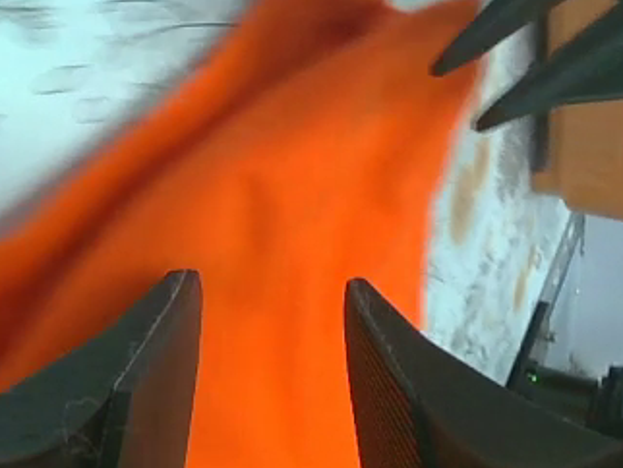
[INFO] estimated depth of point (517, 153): 55 cm
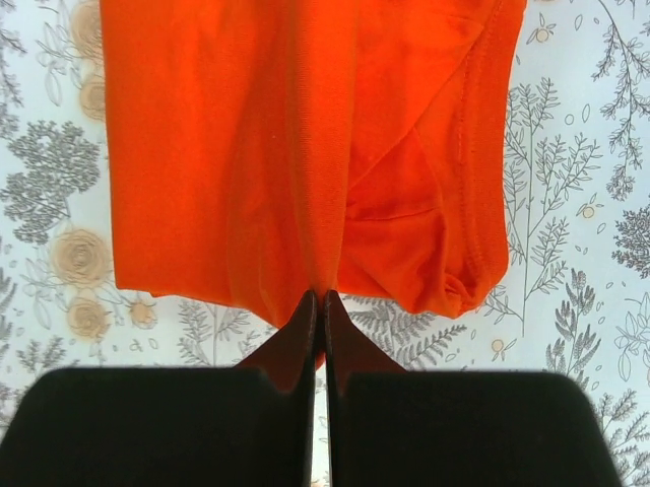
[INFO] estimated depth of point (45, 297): 27 cm
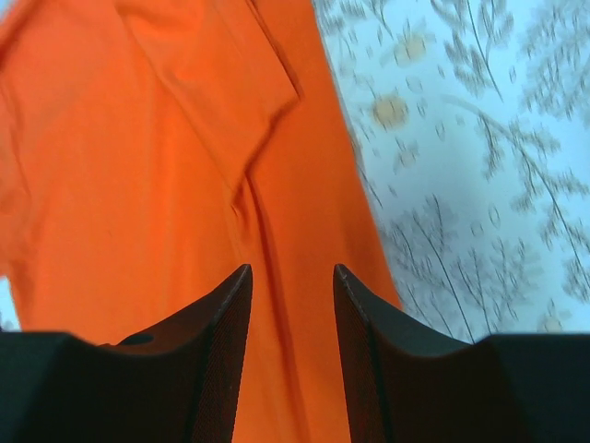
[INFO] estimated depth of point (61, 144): 30 cm
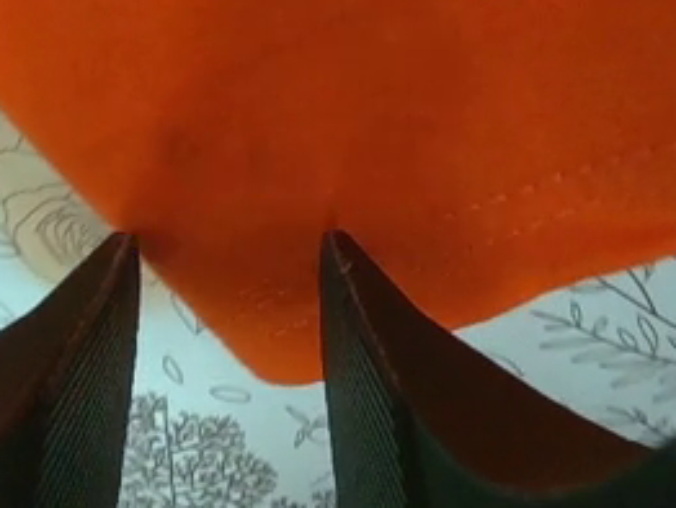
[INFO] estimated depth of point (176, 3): 13 cm
